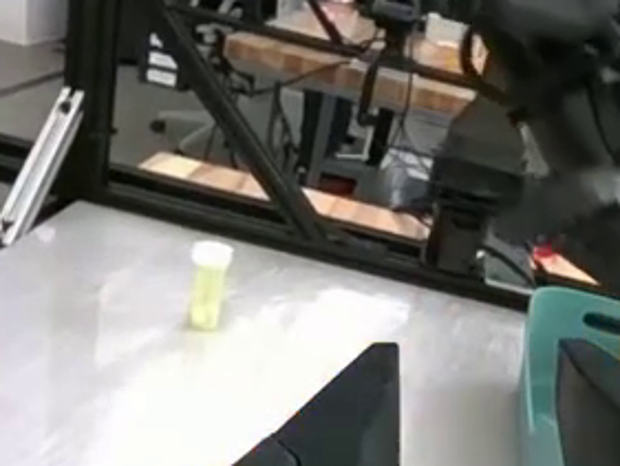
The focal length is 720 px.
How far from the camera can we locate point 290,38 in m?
1.719

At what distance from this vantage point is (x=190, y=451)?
425 millimetres

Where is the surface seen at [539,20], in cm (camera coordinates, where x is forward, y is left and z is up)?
(31.6, -10.5, 9.7)

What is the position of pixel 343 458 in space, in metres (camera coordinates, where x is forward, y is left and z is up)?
(0.069, -0.003, -0.022)

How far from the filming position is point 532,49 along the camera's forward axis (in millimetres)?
367

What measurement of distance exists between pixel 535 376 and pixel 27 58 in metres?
4.086

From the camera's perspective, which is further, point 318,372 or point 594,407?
point 318,372

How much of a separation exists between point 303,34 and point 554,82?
1.528 m

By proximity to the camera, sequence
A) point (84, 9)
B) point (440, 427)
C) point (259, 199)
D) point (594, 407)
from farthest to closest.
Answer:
point (259, 199), point (84, 9), point (440, 427), point (594, 407)

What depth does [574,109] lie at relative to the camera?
35.9 cm

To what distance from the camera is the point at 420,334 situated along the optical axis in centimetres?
59.0

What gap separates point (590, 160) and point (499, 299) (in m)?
0.319

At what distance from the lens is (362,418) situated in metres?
0.078

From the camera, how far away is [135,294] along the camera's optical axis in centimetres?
57.6

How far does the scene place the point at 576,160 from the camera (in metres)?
0.365

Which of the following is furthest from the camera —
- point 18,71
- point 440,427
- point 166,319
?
point 18,71

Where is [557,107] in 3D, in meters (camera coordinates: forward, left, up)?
(0.363, -0.130, 0.066)

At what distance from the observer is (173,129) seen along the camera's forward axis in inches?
124.25

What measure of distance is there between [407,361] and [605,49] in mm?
290

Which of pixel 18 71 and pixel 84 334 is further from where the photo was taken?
pixel 18 71

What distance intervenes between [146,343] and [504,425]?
257mm

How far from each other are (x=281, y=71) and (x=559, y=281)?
110.3 centimetres

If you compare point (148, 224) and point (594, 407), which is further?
point (148, 224)
